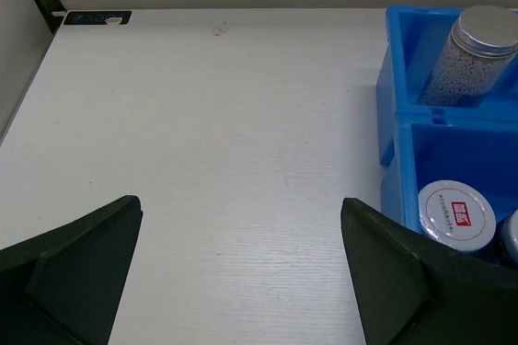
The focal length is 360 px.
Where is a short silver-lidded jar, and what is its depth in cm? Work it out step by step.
Location: (489, 36)
Edges: (445, 46), (501, 74)
Apparent span = √((501 - 445)² + (74 - 46)²) = 63 px
Real span ≈ 5.6 cm
Distance = focal length · real span / apparent span = 360 · 5.6 / 63 = 32.0 cm
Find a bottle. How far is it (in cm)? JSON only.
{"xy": [457, 218], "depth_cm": 28.2}
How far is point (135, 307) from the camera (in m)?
0.355
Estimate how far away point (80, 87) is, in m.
0.511
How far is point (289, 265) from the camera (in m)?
0.369
